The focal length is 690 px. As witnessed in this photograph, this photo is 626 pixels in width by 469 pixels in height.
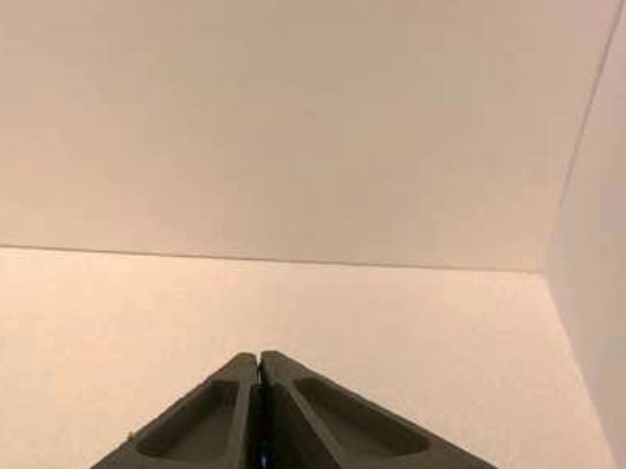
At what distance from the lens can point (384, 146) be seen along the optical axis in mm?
672

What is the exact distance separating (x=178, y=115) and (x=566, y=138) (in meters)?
0.36

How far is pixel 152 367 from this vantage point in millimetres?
600

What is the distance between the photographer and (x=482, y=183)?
69.7 cm

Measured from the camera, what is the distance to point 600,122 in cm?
64.1

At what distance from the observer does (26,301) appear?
25.81 inches

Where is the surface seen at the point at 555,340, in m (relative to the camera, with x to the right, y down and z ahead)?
(0.222, 0.100, 0.674)

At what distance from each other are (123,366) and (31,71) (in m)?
0.29

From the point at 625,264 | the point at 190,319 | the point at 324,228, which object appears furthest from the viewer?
the point at 324,228

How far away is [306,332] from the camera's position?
0.66 metres

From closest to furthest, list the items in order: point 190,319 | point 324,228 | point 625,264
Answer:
point 625,264
point 190,319
point 324,228

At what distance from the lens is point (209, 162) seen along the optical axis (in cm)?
67.4

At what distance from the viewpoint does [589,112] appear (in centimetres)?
65.8

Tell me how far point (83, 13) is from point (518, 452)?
1.701 ft

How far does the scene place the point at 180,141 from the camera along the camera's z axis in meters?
0.66

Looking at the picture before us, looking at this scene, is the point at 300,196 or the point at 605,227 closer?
the point at 605,227

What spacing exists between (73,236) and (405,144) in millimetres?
358

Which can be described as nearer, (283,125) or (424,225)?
(283,125)

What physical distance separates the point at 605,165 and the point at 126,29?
1.416ft

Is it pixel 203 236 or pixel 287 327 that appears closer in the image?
pixel 287 327

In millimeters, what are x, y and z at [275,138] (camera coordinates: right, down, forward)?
(-38, -92, 663)

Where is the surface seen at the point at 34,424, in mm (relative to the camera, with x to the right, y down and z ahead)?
(-230, 158, 538)

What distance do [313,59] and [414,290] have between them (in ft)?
0.83
